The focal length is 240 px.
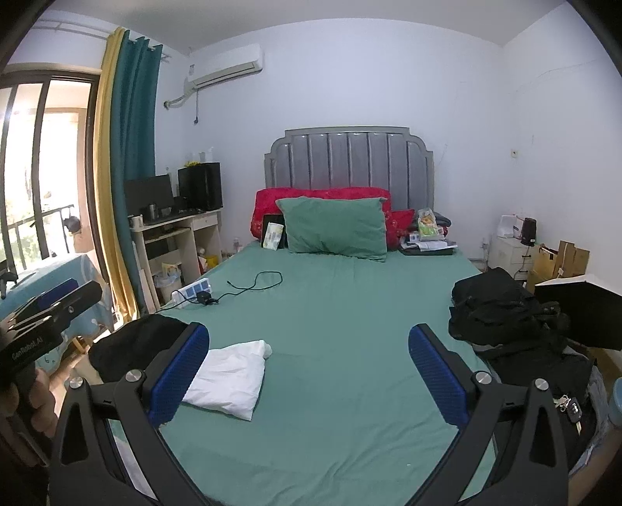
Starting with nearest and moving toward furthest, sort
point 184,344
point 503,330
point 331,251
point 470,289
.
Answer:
1. point 184,344
2. point 503,330
3. point 470,289
4. point 331,251

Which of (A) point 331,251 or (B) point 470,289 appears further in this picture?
(A) point 331,251

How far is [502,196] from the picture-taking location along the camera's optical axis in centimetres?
165.8

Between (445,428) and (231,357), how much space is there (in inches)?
20.20

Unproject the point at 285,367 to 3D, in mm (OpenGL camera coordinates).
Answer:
(-63, -283, -574)

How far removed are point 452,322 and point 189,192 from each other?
2190 mm

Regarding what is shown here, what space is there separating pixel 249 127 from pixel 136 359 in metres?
2.067

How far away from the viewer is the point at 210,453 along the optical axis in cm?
31.5

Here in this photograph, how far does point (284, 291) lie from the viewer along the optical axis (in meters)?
1.001

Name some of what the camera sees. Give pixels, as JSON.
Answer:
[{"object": "bench", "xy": [175, 234]}]

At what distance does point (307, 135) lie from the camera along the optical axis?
182.7cm

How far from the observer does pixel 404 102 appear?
159.7 centimetres

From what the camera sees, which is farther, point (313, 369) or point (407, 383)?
point (313, 369)

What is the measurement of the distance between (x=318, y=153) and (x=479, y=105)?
1616 mm

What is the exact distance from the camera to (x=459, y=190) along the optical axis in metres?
1.752

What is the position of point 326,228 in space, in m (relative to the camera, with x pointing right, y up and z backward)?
(0.093, 0.172, -1.388)

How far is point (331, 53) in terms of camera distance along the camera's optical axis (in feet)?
5.094

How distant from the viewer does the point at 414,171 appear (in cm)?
173.7
